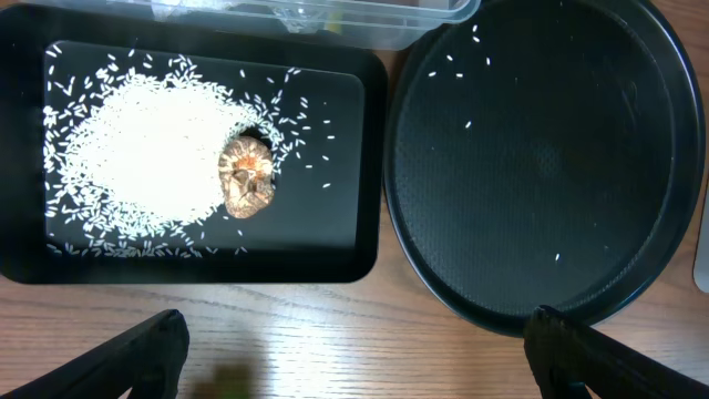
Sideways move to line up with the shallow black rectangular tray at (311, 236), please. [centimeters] left by 4.1
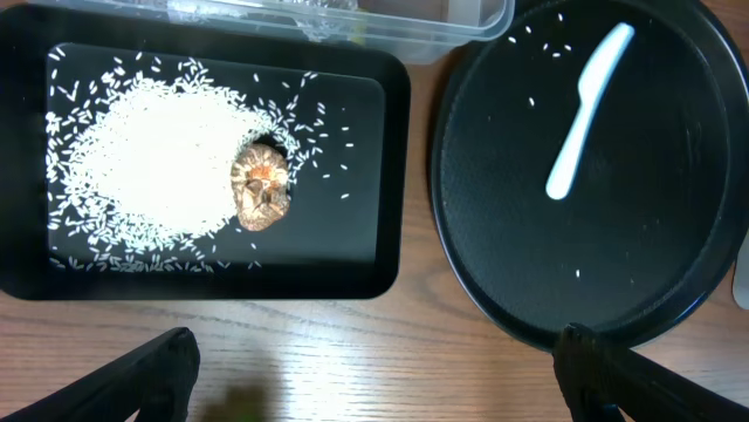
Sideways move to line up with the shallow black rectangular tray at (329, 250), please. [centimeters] left by 4.1
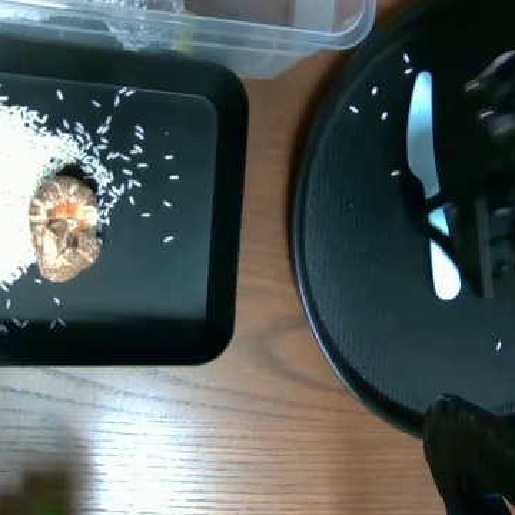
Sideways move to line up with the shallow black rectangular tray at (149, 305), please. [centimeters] left by 4.1
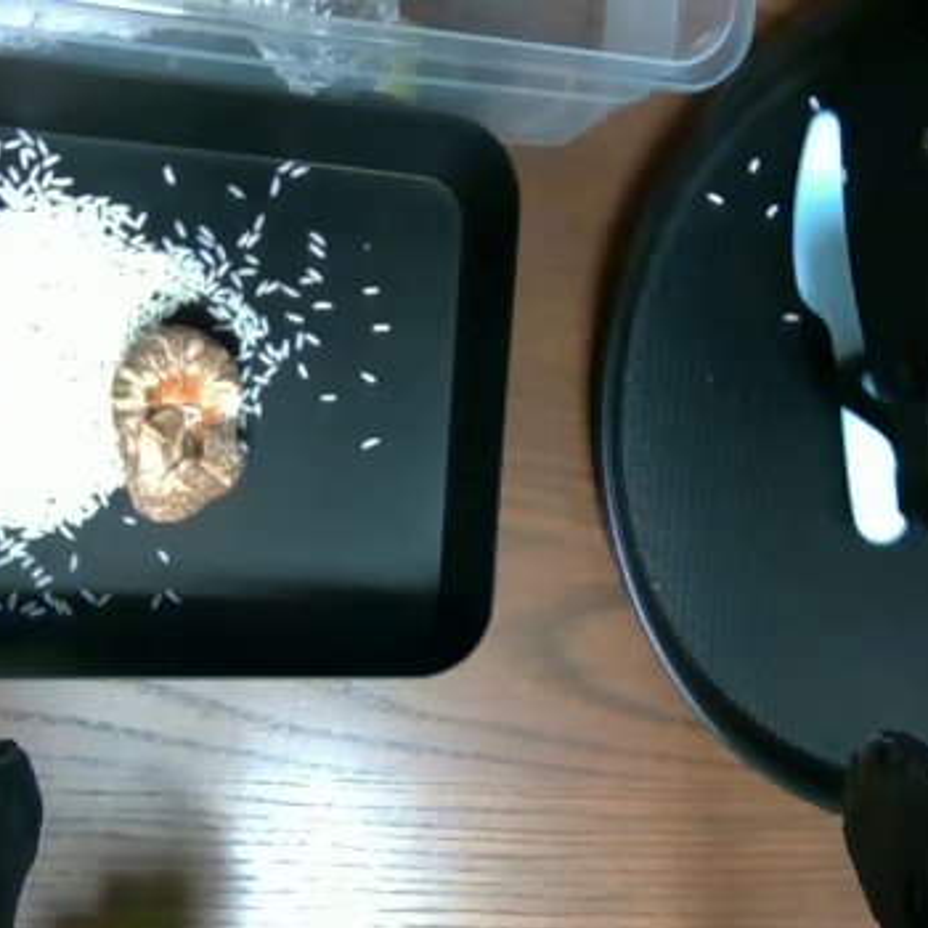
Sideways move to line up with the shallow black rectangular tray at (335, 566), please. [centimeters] left by 4.1
